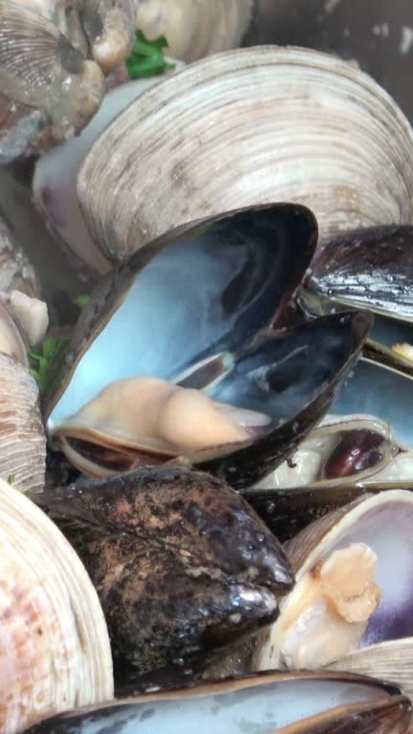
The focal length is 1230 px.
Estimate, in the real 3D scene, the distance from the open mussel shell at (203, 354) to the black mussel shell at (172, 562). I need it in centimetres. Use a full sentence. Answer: Measured in 3D, the distance from the open mussel shell at (203, 354) to the black mussel shell at (172, 562) is 6.0 cm.
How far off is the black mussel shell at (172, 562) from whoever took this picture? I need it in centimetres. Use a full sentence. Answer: The range from the camera to the black mussel shell at (172, 562) is 17.0 cm.
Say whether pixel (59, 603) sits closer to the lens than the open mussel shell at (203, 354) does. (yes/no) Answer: Yes
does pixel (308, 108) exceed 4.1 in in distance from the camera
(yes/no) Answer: Yes
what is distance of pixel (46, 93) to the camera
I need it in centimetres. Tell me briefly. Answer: Looking through the camera, pixel (46, 93) is about 21.7 cm away.
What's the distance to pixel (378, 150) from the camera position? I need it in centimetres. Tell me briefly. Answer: Pixel (378, 150) lies at roughly 23.2 cm from the camera.
